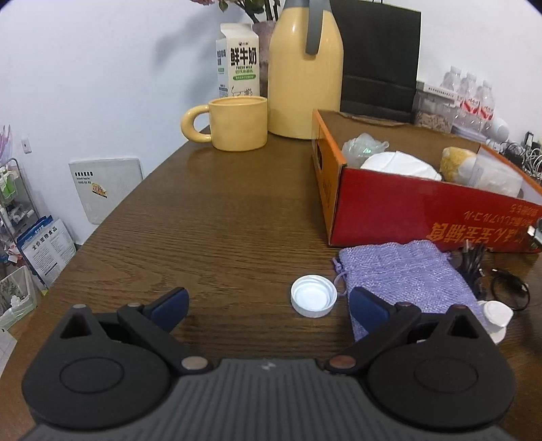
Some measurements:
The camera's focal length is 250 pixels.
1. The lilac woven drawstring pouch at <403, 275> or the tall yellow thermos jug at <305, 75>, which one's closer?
The lilac woven drawstring pouch, it seems.
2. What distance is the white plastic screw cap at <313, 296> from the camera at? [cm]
16.0 cm.
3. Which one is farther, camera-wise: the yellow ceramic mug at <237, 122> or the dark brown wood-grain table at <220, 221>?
Looks like the yellow ceramic mug.
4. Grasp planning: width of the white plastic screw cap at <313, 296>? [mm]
roughly 31 mm
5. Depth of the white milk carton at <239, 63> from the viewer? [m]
It's 0.435 m away.
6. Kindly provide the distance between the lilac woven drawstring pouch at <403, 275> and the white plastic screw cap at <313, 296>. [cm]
The distance is about 6.9 cm.
